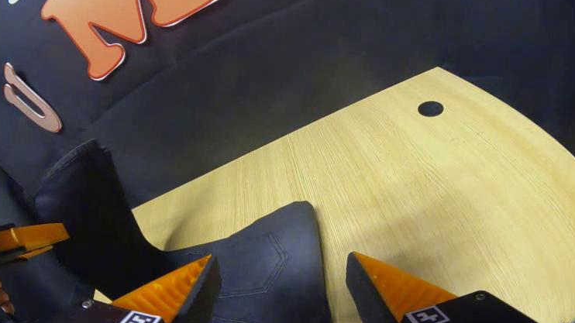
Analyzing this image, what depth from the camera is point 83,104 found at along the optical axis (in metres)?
0.445

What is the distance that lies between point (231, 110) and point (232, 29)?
0.665 ft

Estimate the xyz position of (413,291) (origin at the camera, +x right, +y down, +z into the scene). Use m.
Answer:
(0.062, 0.071, 0.093)

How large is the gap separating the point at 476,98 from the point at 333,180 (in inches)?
13.25

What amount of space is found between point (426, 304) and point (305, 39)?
1.593ft

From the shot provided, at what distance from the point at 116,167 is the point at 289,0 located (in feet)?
2.188

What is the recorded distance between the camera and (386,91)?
1.682 ft

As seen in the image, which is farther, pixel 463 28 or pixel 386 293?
pixel 463 28

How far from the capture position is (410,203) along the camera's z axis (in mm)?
308

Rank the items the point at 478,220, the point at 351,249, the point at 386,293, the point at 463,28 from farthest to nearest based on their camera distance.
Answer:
the point at 463,28
the point at 351,249
the point at 478,220
the point at 386,293

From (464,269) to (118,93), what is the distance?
2.317 feet

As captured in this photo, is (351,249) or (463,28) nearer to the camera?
(351,249)

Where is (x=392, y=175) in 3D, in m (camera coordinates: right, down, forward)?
(0.161, 0.025, 0.356)

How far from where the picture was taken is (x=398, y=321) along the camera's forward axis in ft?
0.236

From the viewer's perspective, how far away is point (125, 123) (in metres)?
0.507

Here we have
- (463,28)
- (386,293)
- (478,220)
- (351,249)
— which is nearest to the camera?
(386,293)

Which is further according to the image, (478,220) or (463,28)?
(463,28)

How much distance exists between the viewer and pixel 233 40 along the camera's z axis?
0.412 m

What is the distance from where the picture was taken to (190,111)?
20.23 inches

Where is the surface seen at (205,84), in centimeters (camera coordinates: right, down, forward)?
(-16.8, -18.2, 47.0)

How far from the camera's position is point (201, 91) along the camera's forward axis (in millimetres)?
480

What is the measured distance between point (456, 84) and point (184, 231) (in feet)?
2.302

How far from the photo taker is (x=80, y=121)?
480mm
